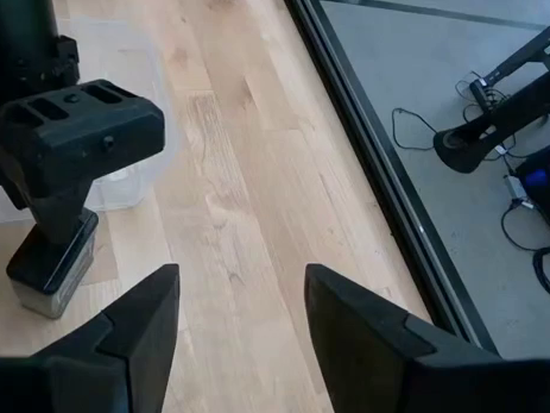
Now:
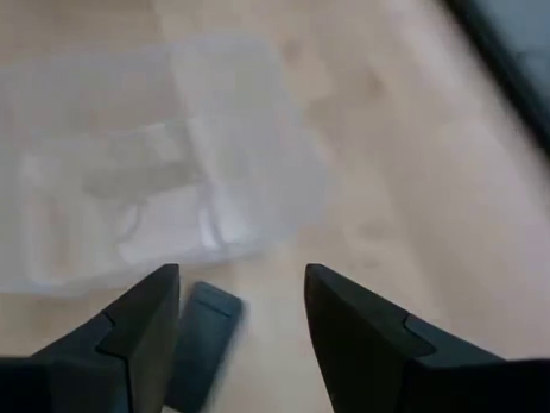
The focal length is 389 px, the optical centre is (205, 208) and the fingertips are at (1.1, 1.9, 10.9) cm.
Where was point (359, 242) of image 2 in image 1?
[219, 209]
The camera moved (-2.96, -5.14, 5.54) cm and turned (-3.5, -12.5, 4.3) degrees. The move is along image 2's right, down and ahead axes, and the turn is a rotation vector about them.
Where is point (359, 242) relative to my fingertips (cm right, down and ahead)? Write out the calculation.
Same point in image 1: (219, 209)
Lens distortion: small
Corrected for the turn = (219, 209) rotated by (3.5, 12.5, -4.3) degrees = (305, 180)
Shift in y = 180 - 242 = -62 px
Pixels from centre = 180 - 208 = -28 px
Depth = (focal length · move down - pixels from centre · move ahead) / shift = (389 · (-5.14) - (-28) · 5.54) / (-62) = (-1999.46 - (-155.12)) / (-62) = -1844.34 / (-62) = 29.7 cm
Right of the camera = (x - centre x) · depth / focal length = (359 - 205) · 29.7 / 389 = 11.8 cm
Down from the camera = (y - centre y) · depth / focal length = (242 - 208) · 29.7 / 389 = 2.6 cm
Offset = (right, down, depth) - fingertips = (11.8, 2.6, 29.7) - (1.1, 1.9, 10.9) = (10.7, 0.7, 18.8) cm
Between the fingers? no
